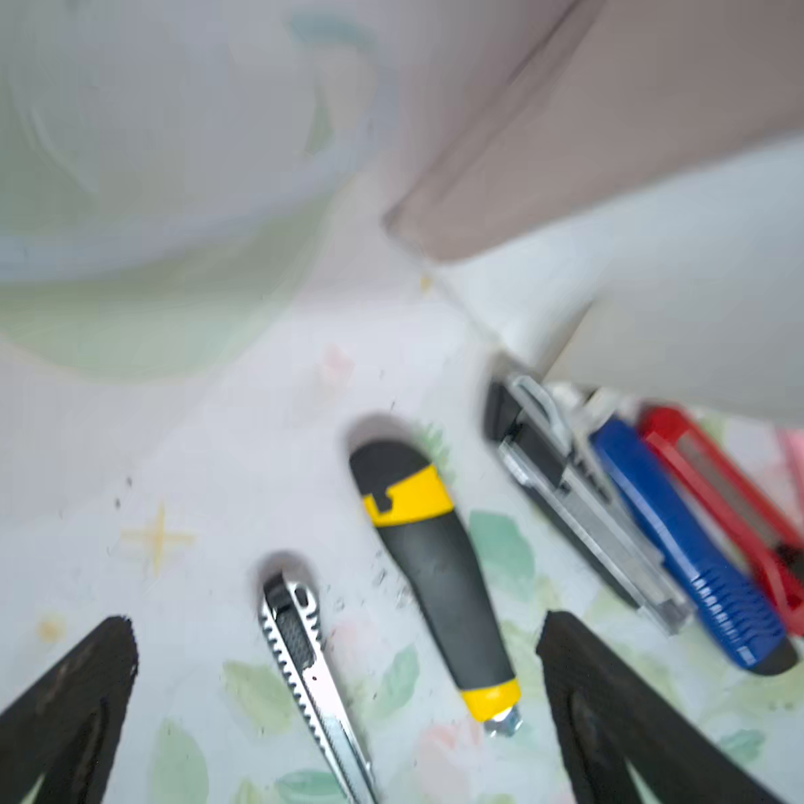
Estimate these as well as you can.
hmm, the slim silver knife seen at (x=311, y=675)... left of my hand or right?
Left.
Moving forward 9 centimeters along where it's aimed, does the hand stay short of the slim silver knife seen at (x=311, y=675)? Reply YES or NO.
NO.
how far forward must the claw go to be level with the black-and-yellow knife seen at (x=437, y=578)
8.9 centimeters.
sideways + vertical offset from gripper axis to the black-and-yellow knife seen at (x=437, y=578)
4.4 centimeters to the right, 8.1 centimeters down.
